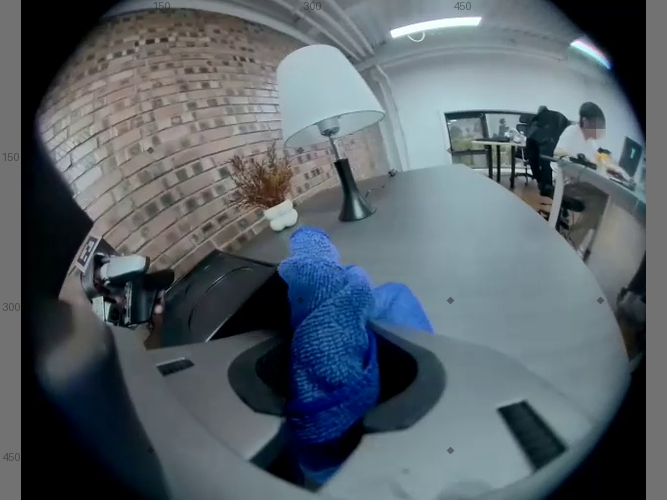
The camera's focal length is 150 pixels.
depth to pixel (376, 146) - 2289 mm
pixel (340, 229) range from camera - 318 mm
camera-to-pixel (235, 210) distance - 574 mm
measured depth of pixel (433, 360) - 48 mm
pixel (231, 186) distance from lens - 550 mm
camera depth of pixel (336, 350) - 72 mm
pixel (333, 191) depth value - 708 mm
